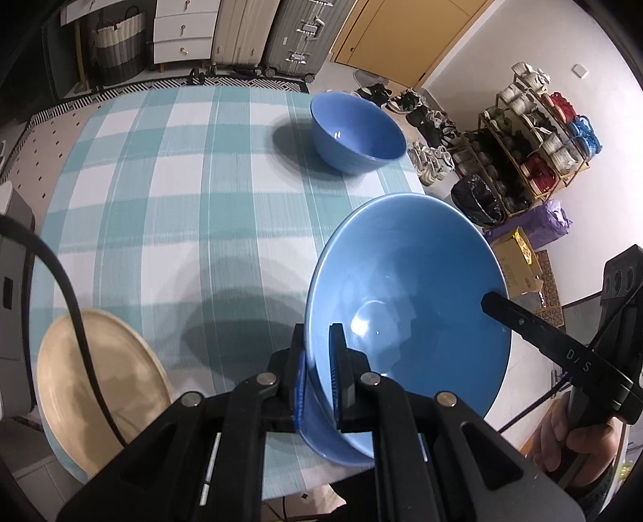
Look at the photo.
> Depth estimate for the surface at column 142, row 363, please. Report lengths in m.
About 0.187m from the camera.
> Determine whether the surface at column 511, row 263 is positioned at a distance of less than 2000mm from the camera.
Yep.
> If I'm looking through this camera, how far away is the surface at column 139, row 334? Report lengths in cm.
The camera is 21.4cm from the surface at column 139, row 334.
